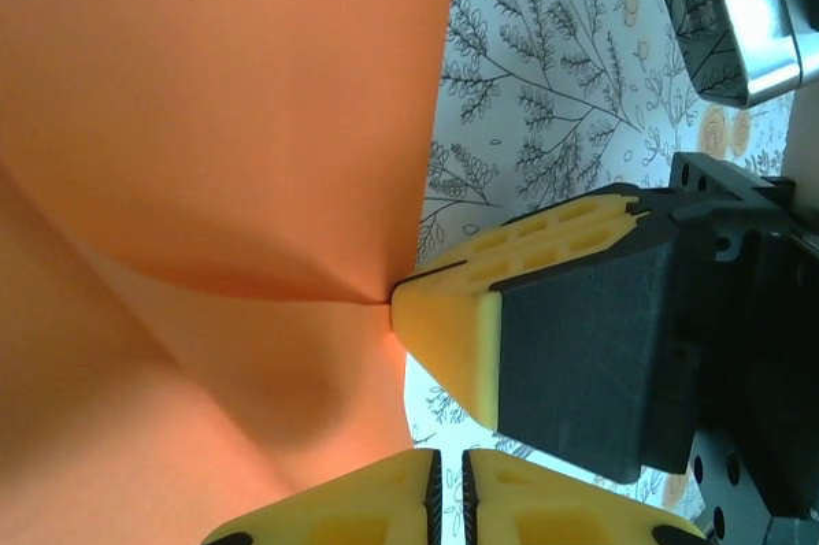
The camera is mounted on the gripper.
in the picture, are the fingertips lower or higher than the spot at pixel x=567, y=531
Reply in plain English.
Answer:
The fingertips are higher in the picture.
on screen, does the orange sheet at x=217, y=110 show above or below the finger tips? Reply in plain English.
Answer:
In the image, the orange sheet at x=217, y=110 is above the finger tips.
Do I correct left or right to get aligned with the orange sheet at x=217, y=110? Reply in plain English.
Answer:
Should be left.
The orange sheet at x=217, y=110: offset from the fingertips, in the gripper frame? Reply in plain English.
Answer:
Go 4.6 cm to the left, 5.6 cm up and 3.8 cm forward.
